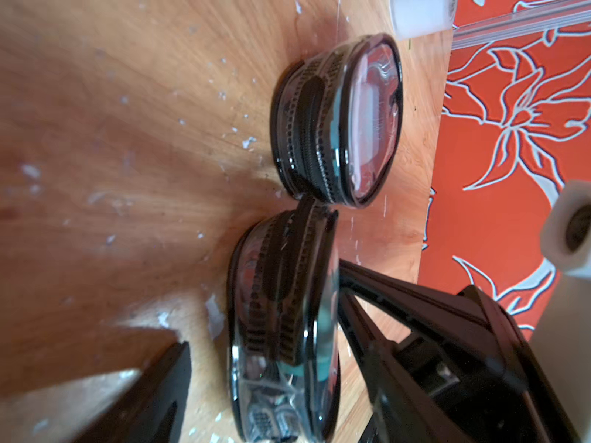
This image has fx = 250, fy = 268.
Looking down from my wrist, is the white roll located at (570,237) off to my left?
Nope.

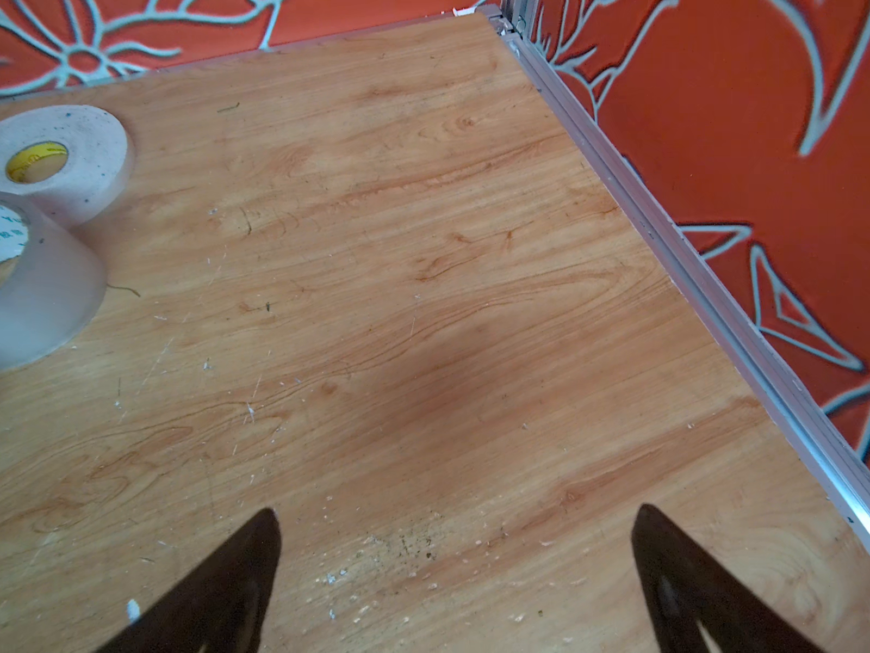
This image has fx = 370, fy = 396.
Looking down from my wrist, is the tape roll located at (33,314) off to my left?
Yep.

